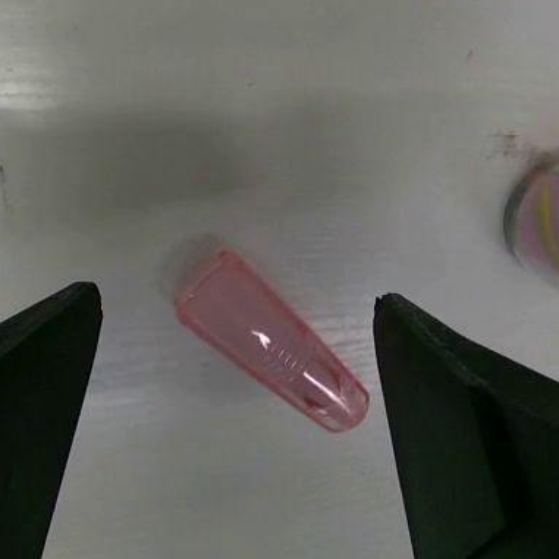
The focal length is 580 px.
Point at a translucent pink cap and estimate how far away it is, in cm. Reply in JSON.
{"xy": [225, 302], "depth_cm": 18.0}
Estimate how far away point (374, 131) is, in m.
0.190
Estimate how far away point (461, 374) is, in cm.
8.8
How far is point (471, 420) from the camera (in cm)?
8.0
